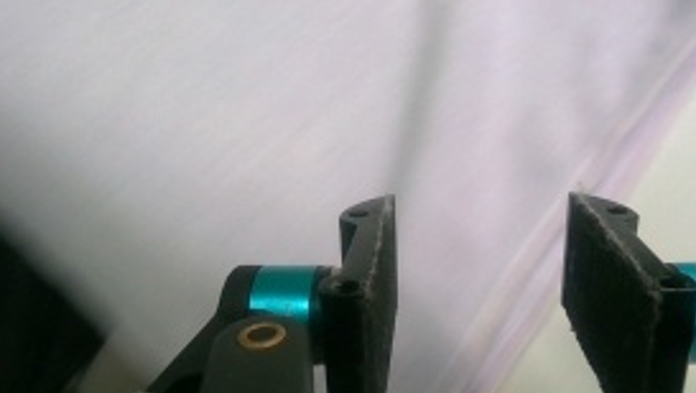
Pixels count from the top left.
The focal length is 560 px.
<question>Which is the closer of the two, the towel near (x=268, y=80) or the point at (x=223, y=190)?</question>
<answer>point at (x=223, y=190)</answer>
<question>How far into the scene is the point at (x=187, y=256), counting from the camera, in cm?</question>
<answer>18.4</answer>
<question>Depth estimate for the point at (x=444, y=220), please. Measure in cm.</question>
<answer>17.6</answer>
<question>How distant is the towel near (x=268, y=80) from the point at (x=692, y=177), in cm?</question>
<answer>16.5</answer>
<question>What's the z-distance of the point at (x=123, y=172) from the camera, in cm?</question>
<answer>21.3</answer>
<question>Report the depth difference of the point at (x=439, y=39) with respect to the point at (x=348, y=307). Measure in cm.</question>
<answer>16.4</answer>
